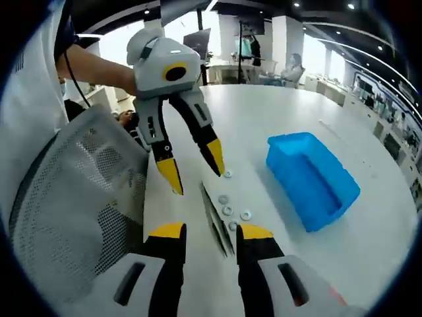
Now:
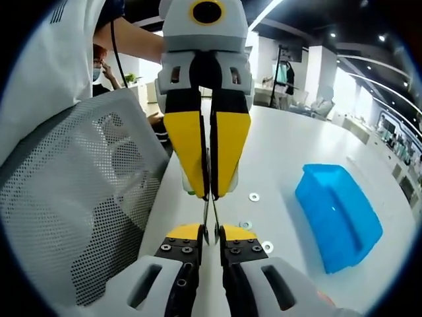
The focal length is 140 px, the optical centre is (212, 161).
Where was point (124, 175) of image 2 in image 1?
[113, 181]
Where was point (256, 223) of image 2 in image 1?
[233, 195]
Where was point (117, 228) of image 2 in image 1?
[121, 228]
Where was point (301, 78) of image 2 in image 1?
[267, 48]
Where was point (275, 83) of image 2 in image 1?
[241, 57]
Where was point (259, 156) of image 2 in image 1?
[229, 135]
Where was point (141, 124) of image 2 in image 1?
[116, 131]
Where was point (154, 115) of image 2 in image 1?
[126, 114]
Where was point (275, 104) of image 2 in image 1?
[243, 76]
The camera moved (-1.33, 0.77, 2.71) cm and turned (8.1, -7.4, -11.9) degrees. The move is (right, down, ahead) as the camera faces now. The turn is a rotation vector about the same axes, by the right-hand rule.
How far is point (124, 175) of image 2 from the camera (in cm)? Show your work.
Match in image 1: (113, 181)
Lens distortion: too large to triangulate
Depth ≈ 17.7 cm
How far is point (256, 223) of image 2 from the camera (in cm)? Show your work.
Match in image 1: (233, 195)
Lens distortion: too large to triangulate
Depth ≈ 15.9 cm
